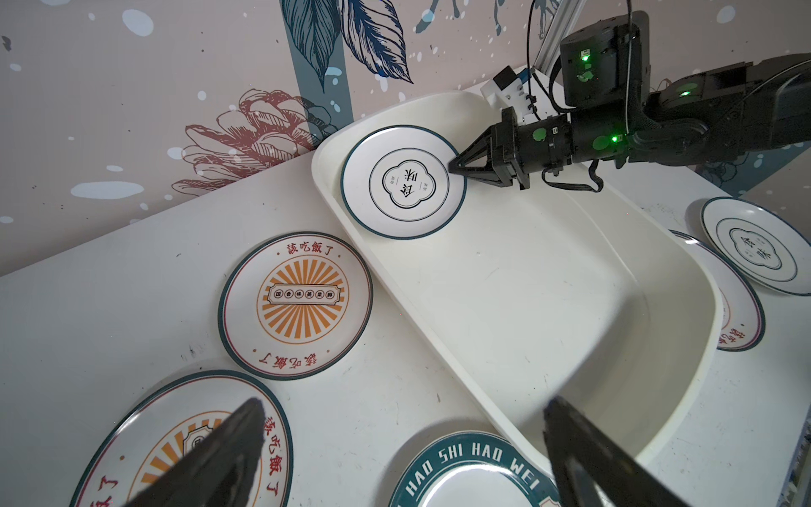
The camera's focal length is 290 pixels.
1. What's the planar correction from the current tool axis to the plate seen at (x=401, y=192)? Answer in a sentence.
The in-plane displacement from the gripper axis to the plate seen at (x=401, y=192) amounts to 0.3 cm to the right and 4.2 cm down.
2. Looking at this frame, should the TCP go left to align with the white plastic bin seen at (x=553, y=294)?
no
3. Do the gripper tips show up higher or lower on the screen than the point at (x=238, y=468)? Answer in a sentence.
The gripper tips are higher in the camera image.
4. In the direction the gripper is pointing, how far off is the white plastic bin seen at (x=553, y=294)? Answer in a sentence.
Along where the gripper points, the separation between its tips and the white plastic bin seen at (x=553, y=294) is 26.1 cm.
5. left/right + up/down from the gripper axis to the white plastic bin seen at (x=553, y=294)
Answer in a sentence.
To line the gripper up with the white plastic bin seen at (x=553, y=294) in its own frame, it should move 21.2 cm to the right and 14.3 cm down.
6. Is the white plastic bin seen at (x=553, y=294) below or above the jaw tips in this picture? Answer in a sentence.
The white plastic bin seen at (x=553, y=294) appears above the jaw tips in the picture.
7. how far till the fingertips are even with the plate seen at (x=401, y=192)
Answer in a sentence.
The approach depth from the fingertips to the plate seen at (x=401, y=192) is about 37.8 cm.
